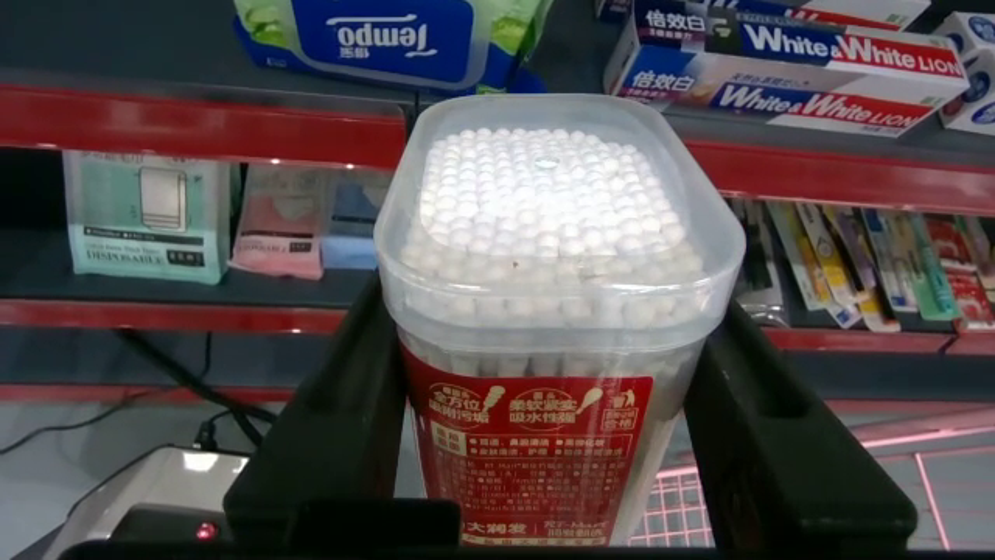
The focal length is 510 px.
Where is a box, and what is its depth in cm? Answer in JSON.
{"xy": [785, 70], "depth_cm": 31.8}
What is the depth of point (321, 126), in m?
0.324
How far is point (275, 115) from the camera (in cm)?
31.9
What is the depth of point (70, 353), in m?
1.055
